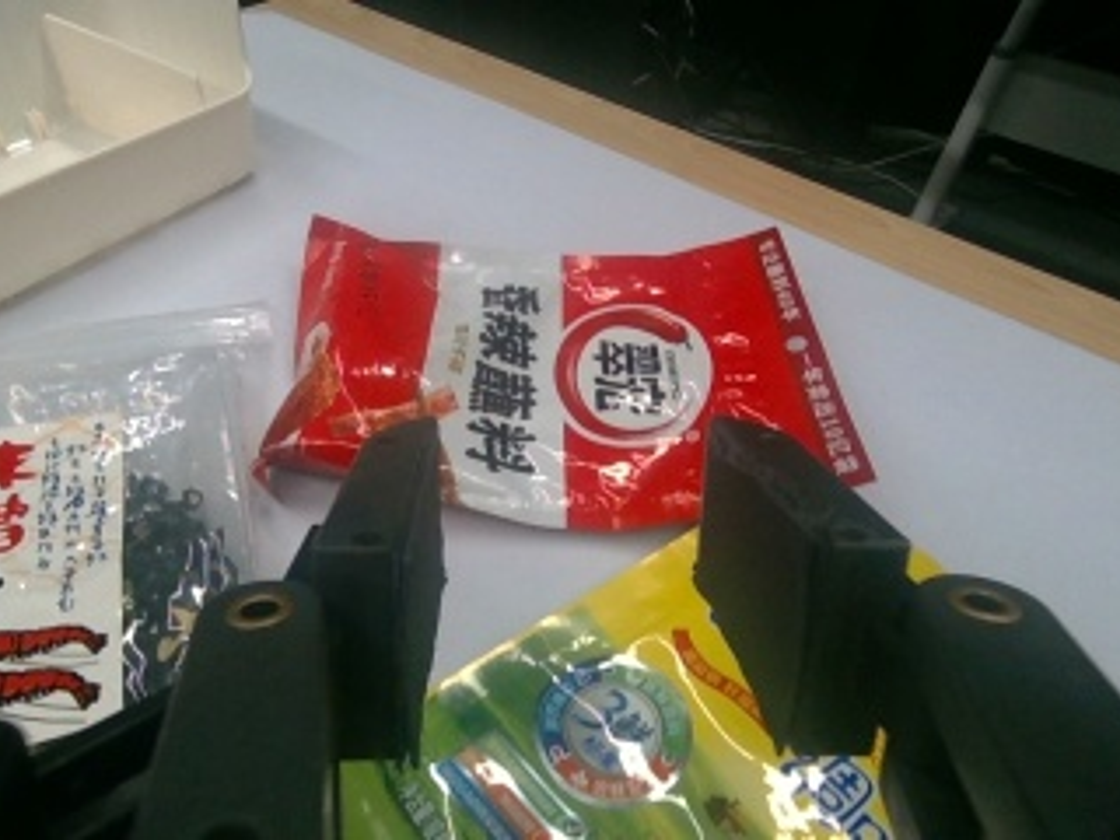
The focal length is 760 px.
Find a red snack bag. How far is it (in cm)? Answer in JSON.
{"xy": [572, 358], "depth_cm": 32.1}
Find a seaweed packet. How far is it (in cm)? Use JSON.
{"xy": [5, 491], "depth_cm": 23.8}
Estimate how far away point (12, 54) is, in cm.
40.3
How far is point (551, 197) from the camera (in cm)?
42.1
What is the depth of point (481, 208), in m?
0.410
